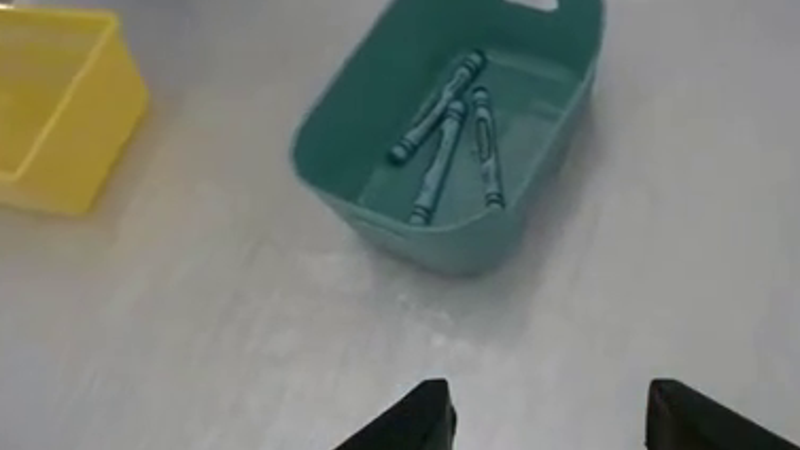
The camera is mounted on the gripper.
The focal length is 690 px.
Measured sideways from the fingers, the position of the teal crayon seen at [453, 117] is 2.9 cm to the left.
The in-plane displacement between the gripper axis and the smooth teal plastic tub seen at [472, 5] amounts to 1.8 cm to the left and 7.6 cm up.
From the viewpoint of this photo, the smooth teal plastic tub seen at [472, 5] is 36.4 cm away.
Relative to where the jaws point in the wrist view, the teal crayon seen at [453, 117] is 1.9 cm up.
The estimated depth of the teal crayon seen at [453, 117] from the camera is 37.1 cm.
